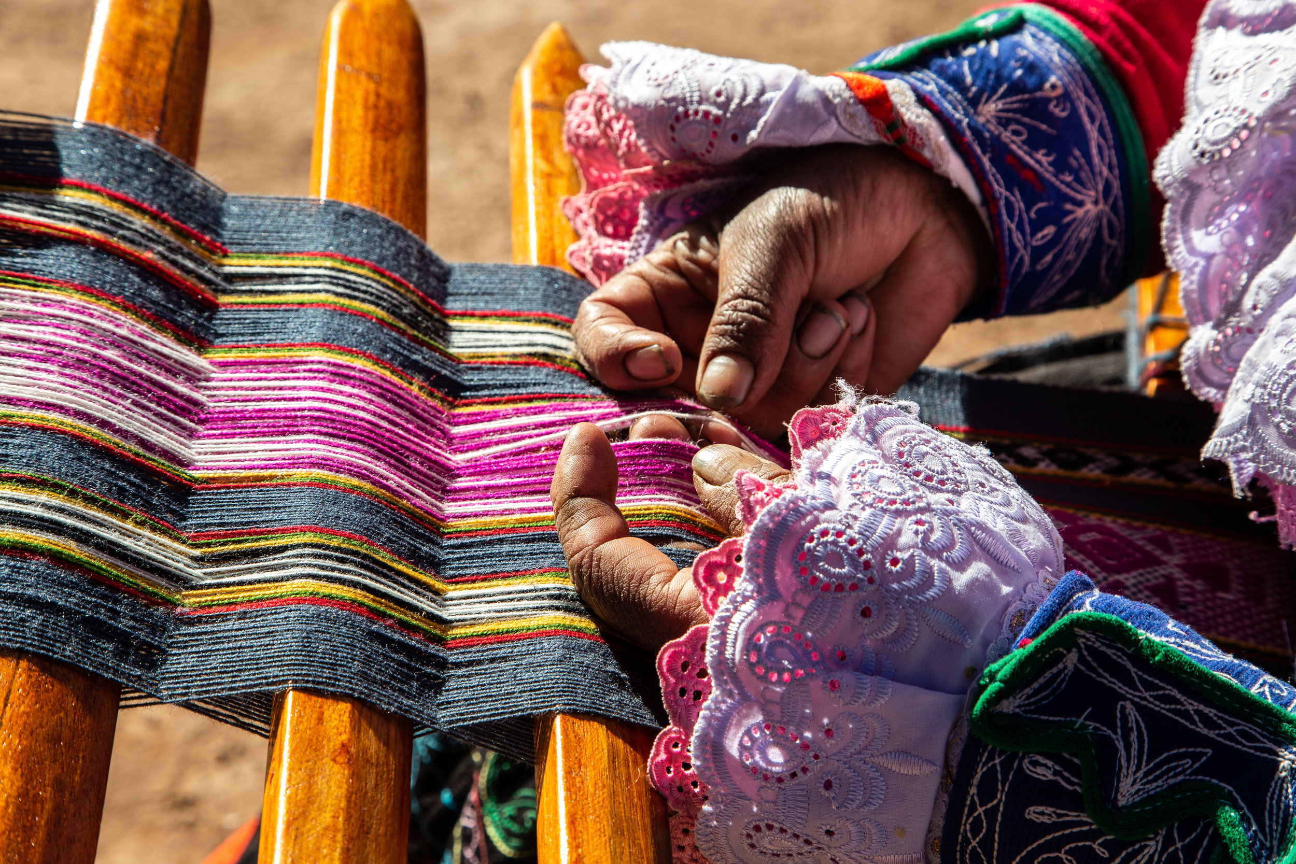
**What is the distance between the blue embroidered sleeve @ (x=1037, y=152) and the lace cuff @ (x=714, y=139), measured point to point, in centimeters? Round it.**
Roughly 9 centimeters in a straight line.

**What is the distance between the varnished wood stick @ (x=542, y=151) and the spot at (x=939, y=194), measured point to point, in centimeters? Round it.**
Roughly 12 centimeters in a straight line.

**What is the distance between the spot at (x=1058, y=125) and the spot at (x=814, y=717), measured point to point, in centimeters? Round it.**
Roughly 19 centimeters in a straight line.

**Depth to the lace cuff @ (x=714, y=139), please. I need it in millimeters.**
It's roughly 371 millimeters from the lens.

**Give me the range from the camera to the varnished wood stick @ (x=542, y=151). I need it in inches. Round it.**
17 inches or so.

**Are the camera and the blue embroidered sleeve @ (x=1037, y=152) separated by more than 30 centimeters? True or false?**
True

